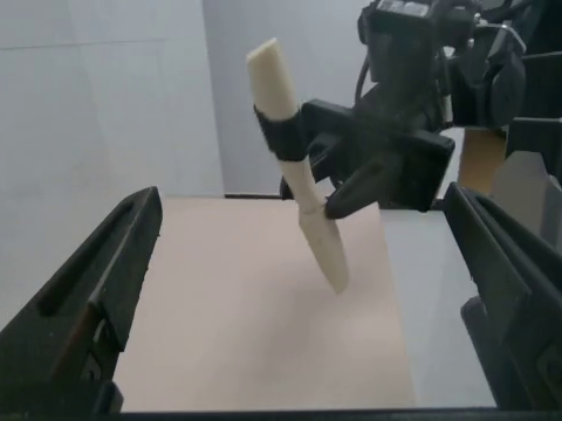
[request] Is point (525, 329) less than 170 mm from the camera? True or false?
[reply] true
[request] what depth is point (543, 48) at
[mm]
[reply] about 374 mm
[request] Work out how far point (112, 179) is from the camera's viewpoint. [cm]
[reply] about 86.7 cm
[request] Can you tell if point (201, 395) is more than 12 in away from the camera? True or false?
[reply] true
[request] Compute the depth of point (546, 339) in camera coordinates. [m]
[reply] about 0.081 m
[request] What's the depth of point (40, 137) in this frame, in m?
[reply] about 0.649 m
